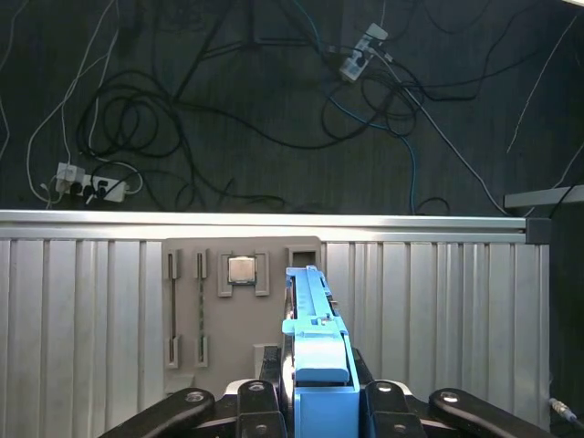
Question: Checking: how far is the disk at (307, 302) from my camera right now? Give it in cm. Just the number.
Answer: 15.9

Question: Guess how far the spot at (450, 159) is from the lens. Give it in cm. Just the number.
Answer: 138.7

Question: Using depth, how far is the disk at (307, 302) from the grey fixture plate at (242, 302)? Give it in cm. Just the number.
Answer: 32.4

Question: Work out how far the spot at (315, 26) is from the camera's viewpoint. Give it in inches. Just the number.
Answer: 52.5

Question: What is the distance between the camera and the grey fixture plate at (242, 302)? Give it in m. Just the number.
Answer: 0.468

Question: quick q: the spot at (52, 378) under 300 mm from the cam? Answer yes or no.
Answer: no

